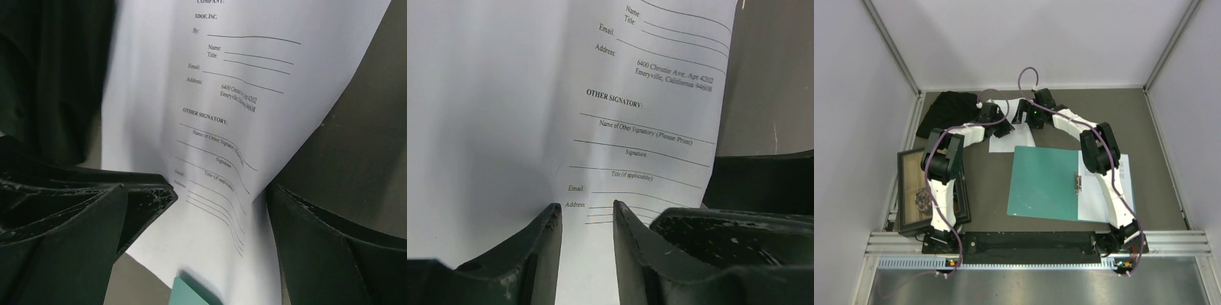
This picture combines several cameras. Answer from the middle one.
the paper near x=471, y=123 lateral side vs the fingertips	left
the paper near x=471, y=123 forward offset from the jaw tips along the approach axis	0.8 centimetres
